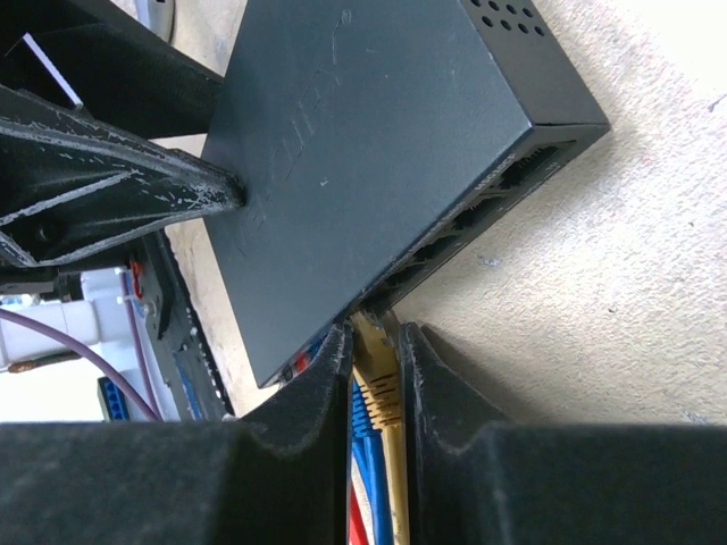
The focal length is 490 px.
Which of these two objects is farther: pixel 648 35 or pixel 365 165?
pixel 365 165

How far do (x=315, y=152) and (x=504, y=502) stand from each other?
4.51 inches

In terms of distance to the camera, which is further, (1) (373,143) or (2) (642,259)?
(1) (373,143)

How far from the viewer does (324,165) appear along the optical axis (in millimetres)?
130

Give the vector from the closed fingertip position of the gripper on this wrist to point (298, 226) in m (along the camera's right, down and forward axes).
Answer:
(-0.024, -0.042, 0.000)

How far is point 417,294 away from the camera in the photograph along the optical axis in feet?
0.483

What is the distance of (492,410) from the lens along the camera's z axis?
0.081m

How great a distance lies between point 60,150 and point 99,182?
0.014 metres

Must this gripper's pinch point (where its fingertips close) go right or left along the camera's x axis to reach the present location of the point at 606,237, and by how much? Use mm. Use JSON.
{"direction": "right", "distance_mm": 44}

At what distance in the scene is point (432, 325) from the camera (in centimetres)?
14.3

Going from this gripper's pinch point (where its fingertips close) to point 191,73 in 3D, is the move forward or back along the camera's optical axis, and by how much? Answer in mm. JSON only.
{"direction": "forward", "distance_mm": 46}

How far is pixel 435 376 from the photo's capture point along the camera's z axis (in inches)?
3.86

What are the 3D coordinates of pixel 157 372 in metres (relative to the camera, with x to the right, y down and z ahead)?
(-0.201, 0.098, 0.487)

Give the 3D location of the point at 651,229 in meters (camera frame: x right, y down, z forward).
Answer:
(0.053, -0.008, 0.088)

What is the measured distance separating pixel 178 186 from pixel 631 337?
14.4 centimetres

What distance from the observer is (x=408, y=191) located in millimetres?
105

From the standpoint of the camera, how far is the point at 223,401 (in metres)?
0.328

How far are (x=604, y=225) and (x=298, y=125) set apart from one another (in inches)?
3.33

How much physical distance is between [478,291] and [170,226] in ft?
1.007

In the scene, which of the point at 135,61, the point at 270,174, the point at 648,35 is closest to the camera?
the point at 648,35

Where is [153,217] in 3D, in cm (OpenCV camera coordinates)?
(-7.6, -2.0, 18.2)

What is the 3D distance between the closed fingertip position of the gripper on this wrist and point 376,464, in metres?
0.030

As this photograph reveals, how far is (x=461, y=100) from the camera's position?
8.9cm

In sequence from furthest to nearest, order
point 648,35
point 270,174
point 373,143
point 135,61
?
1. point 135,61
2. point 270,174
3. point 373,143
4. point 648,35

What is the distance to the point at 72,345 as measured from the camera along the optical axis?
1.207 feet

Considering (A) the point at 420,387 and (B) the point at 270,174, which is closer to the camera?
(A) the point at 420,387

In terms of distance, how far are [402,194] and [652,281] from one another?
0.052m
